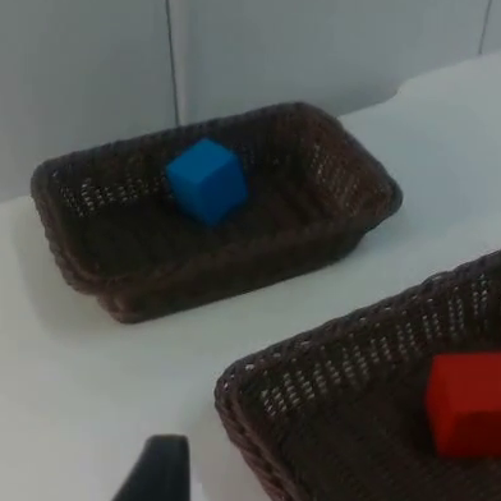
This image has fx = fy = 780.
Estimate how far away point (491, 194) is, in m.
0.770
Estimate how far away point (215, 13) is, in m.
0.763
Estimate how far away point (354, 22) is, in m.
0.845
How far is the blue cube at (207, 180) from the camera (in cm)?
70.5
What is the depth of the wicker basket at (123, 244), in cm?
68.2
